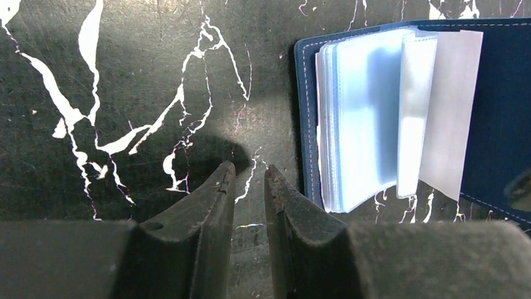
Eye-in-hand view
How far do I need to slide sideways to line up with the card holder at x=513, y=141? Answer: right 126 millimeters
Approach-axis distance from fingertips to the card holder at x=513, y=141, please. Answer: about 8 millimeters
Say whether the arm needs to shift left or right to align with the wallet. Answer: right
